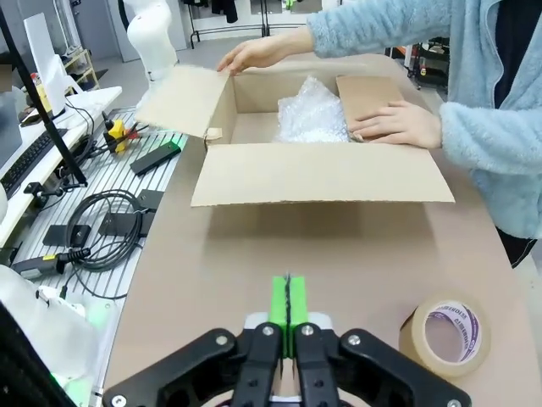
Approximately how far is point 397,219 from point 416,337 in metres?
0.197

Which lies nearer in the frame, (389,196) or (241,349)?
(241,349)

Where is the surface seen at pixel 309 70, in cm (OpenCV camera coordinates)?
(10.0, -31.0, 62.4)

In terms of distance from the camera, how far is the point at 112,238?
2.301 feet

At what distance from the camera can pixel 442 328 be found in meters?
0.310

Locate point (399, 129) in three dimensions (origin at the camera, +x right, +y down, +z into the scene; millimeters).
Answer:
(196, -120, 407)

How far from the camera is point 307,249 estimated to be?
0.425 metres

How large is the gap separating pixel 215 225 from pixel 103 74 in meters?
3.646

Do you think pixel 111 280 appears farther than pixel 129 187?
No

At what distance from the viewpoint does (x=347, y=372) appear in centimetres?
9.0

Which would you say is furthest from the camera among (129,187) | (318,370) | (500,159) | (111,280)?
(129,187)

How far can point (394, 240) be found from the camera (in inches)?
16.03

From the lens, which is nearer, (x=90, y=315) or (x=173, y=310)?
(x=173, y=310)

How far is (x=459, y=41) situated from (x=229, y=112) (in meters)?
0.488

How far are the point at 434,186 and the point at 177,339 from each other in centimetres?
37.7

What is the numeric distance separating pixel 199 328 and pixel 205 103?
381 millimetres

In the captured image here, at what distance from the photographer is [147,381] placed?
7.3 cm

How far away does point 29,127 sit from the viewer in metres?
1.100

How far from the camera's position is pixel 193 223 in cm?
49.6

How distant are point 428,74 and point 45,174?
2713 millimetres

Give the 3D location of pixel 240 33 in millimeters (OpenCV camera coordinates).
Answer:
(-283, -2137, 3269)

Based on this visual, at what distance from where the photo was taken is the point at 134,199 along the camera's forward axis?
0.753 m

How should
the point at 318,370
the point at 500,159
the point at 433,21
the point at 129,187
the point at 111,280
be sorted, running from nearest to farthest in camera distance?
the point at 318,370
the point at 500,159
the point at 433,21
the point at 111,280
the point at 129,187
